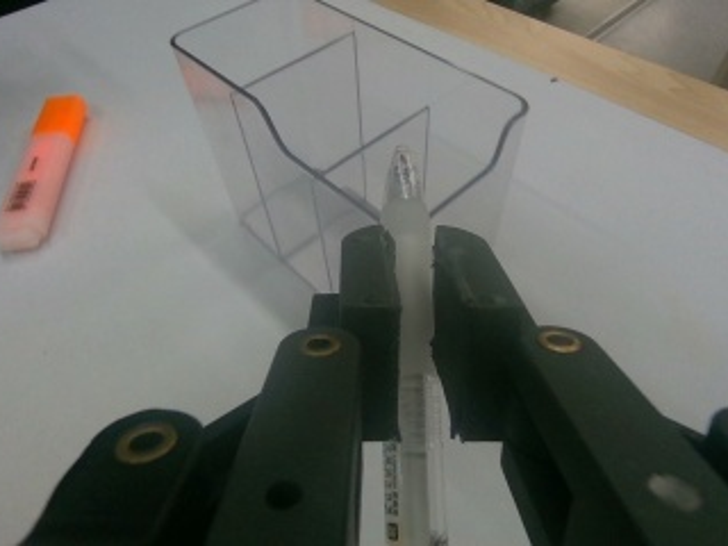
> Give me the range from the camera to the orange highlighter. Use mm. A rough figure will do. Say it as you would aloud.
Two hundred fifty-four millimetres.
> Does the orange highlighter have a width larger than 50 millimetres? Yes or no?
No.
